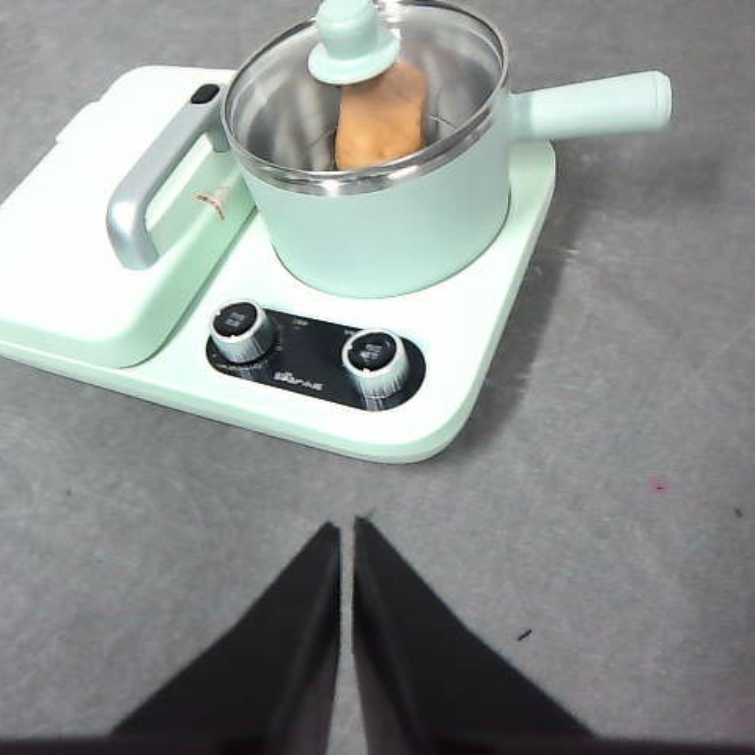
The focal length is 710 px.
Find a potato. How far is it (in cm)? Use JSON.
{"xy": [381, 118], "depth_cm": 38.3}
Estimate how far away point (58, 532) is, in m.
0.43
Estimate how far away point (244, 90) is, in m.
0.41
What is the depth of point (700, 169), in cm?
49.7
